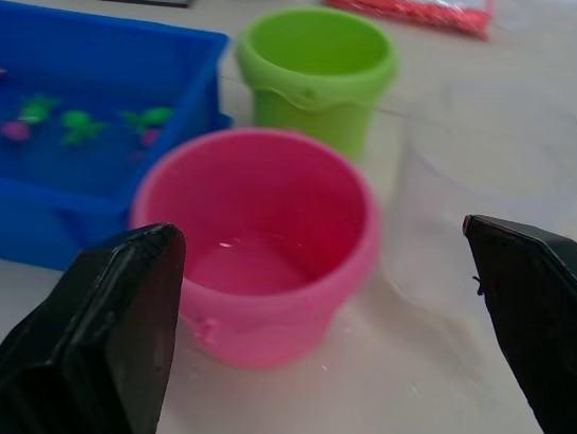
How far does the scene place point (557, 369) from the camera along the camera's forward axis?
0.210 feet

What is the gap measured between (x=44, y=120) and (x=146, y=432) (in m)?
0.34

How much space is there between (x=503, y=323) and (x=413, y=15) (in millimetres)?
534

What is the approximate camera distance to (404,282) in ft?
0.81

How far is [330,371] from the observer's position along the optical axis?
0.730ft

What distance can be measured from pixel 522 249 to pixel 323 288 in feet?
0.33

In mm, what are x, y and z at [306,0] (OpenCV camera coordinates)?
(24, -276, 532)

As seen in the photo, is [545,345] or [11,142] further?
[11,142]

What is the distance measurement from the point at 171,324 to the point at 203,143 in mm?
138

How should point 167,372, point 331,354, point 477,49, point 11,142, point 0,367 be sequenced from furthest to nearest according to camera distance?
point 477,49 > point 11,142 > point 331,354 > point 167,372 > point 0,367

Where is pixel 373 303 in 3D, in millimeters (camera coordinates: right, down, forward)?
(51, 52, 247)

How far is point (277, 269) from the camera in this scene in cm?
24.7

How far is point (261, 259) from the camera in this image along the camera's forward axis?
9.86 inches

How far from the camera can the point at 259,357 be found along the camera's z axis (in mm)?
210

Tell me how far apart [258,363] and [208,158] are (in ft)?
0.36

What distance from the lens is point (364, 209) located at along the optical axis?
0.20m

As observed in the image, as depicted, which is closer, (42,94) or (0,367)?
(0,367)

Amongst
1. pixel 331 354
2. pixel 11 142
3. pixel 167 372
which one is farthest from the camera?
pixel 11 142

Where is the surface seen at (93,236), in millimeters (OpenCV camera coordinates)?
(-96, 10, 207)

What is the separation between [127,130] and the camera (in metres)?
0.33

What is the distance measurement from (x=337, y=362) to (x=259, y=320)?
0.08m

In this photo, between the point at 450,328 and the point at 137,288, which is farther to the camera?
the point at 450,328

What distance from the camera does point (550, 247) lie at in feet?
0.23
